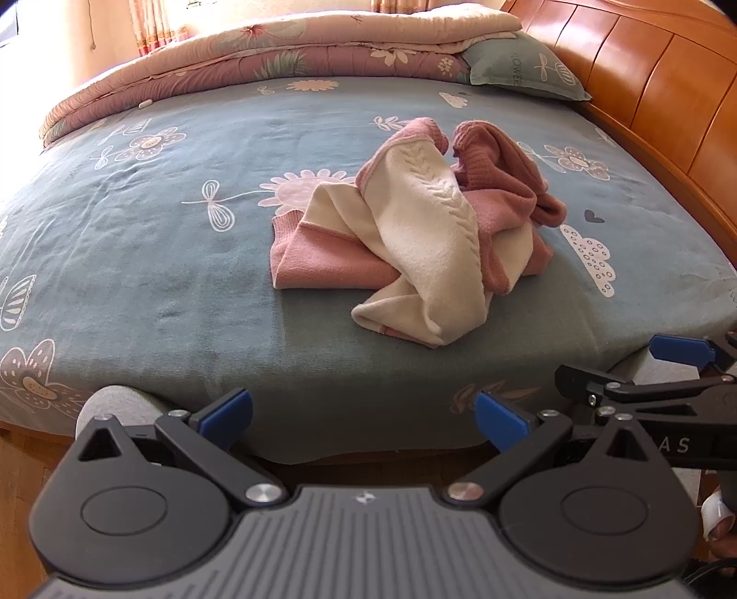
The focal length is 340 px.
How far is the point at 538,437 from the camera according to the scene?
0.257 ft

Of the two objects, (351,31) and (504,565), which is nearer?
(504,565)

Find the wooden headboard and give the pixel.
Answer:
[645,79]

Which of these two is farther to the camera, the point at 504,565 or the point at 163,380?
the point at 163,380

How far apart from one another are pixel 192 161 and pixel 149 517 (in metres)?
0.62

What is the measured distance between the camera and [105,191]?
47.5 cm

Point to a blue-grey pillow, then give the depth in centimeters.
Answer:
(521, 69), 79.6 centimeters

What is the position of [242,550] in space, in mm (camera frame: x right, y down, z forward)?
(-20, 40, 44)

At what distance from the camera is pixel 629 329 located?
32.5cm

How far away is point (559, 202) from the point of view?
14.37 inches

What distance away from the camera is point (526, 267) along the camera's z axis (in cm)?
34.2

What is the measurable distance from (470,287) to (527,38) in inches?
47.30

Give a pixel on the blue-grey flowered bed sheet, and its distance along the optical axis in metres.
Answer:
(161, 258), 0.364 metres

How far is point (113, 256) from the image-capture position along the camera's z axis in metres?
0.37

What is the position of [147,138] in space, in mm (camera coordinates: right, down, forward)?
(-518, -414, 621)

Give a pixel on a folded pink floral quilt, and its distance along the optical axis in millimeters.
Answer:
[277, 51], 842 millimeters

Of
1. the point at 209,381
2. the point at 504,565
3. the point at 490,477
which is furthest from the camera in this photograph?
the point at 209,381

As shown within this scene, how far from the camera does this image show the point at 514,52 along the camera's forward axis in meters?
0.79

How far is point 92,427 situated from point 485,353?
0.994 ft

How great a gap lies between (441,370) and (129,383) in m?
0.30

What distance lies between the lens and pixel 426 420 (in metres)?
0.34
